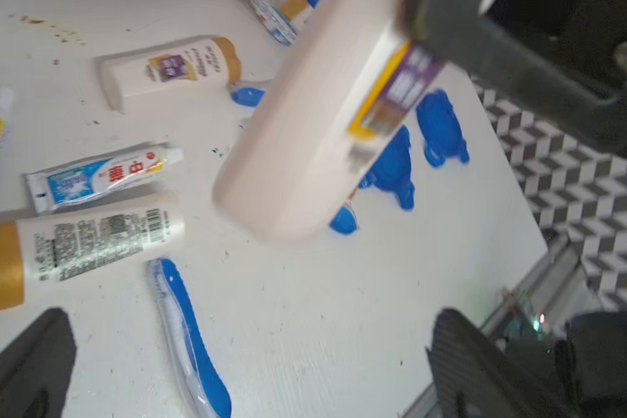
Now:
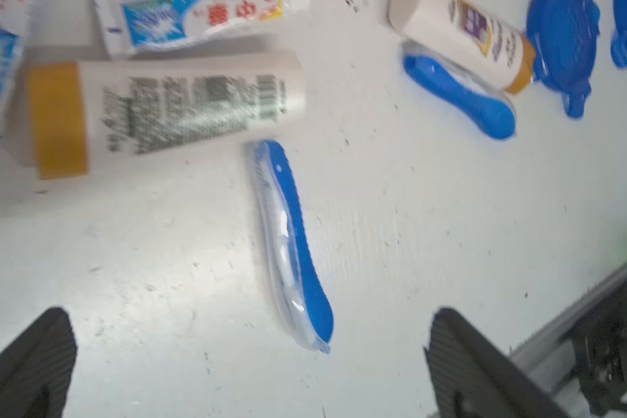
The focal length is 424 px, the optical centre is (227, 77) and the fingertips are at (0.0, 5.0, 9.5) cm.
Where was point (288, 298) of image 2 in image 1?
[191, 390]
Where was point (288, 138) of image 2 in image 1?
[177, 255]
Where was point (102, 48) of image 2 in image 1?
[33, 209]
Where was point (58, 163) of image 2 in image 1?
[0, 298]
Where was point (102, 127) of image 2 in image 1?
[35, 263]
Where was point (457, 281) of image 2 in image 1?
[338, 357]
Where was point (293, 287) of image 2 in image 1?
[192, 375]
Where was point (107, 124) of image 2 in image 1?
[38, 260]
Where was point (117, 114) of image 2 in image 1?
[45, 252]
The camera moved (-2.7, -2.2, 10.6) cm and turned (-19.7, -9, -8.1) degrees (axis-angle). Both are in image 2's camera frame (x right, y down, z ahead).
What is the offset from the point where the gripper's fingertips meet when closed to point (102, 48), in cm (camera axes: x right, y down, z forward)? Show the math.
Match in image 1: (33, 209)
Lens distortion: small, but non-square pixels can throw off triangulation
Depth ≈ 19.1 cm
Right of the camera = (x - centre x) * depth / focal length = (102 - 227) * 19.1 / 424 = -5.6 cm
Down from the camera = (y - centre y) * depth / focal length = (48 - 77) * 19.1 / 424 = -1.3 cm
From the fingertips = (right, down, depth) - fingertips = (-5.6, -1.3, 19.1) - (0.0, 5.0, 9.5) = (-5.6, -6.3, 9.6) cm
Would closing now pinch that exact spot? no
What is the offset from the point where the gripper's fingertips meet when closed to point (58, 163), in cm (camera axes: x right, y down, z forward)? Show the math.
Match in image 1: (0, 298)
Lens distortion: small, but non-square pixels can throw off triangulation
Depth ≈ 16.2 cm
Right of the camera ≈ -6.5 cm
Down from the camera ≈ 3.1 cm
From the fingertips = (right, down, depth) - fingertips = (-6.5, 3.1, 16.2) - (0.0, 5.0, 9.5) = (-6.5, -1.9, 6.7) cm
Would closing now pinch that exact spot? no
